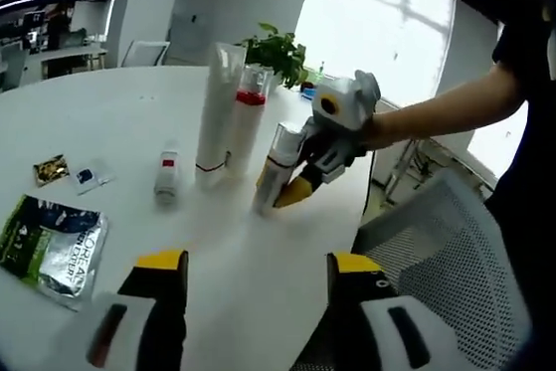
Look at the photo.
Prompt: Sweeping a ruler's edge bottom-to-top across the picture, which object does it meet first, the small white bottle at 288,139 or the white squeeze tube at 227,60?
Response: The small white bottle.

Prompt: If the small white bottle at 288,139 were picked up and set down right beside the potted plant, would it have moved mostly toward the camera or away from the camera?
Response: Away from the camera.

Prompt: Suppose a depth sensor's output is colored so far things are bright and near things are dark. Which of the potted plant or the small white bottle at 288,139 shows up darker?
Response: The small white bottle.

